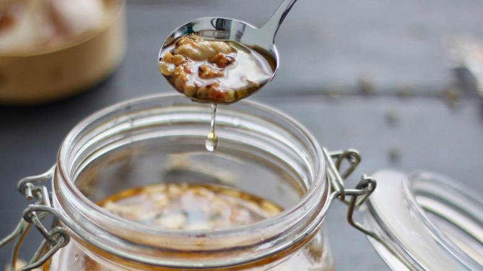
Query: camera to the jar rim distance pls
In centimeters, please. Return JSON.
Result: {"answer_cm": 25.3}
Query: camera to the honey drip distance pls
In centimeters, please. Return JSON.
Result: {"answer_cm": 29.0}
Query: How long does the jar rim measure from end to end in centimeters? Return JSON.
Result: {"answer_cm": 8.8}
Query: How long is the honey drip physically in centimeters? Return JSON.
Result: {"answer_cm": 1.7}
